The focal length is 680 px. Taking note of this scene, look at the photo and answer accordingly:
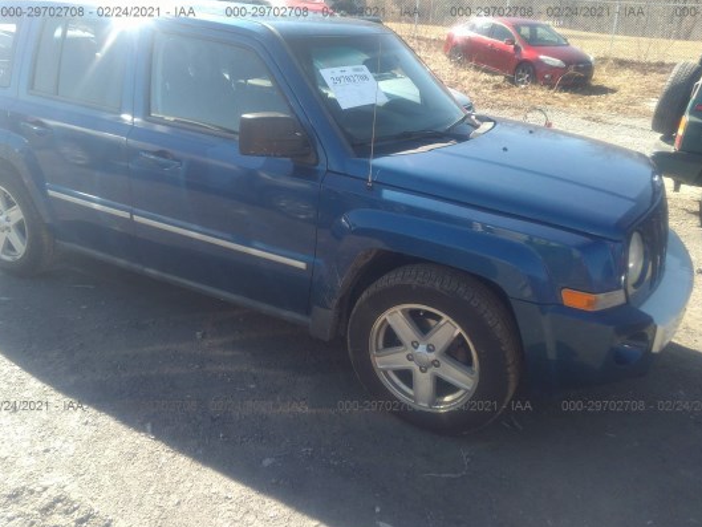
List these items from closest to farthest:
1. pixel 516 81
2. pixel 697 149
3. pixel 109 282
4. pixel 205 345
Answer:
pixel 205 345 < pixel 109 282 < pixel 697 149 < pixel 516 81

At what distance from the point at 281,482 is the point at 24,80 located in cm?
306

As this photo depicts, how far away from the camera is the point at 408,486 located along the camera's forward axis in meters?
3.05

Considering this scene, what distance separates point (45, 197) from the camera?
437 centimetres

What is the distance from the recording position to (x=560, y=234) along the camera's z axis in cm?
291

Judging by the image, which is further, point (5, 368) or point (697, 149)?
point (697, 149)

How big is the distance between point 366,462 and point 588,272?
1.31 metres

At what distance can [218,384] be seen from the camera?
3.74 m

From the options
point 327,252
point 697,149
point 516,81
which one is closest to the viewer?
point 327,252

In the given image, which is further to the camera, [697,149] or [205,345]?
[697,149]

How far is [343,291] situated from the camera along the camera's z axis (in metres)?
3.42

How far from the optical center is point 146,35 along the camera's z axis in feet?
12.5

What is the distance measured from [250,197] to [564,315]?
1633 millimetres

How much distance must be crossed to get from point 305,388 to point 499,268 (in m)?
1.36

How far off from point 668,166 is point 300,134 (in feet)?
15.2

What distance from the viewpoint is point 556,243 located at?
9.49ft

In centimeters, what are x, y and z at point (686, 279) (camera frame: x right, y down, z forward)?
(169, 8, 352)

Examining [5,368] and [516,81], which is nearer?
[5,368]

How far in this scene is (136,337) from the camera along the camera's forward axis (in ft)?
13.6

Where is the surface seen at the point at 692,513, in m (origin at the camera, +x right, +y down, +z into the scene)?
(1.44, 1.05, 2.97)

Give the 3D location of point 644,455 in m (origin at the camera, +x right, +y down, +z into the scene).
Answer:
(1.39, 0.91, 3.32)

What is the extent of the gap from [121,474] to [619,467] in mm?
2279

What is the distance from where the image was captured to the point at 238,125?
11.7ft
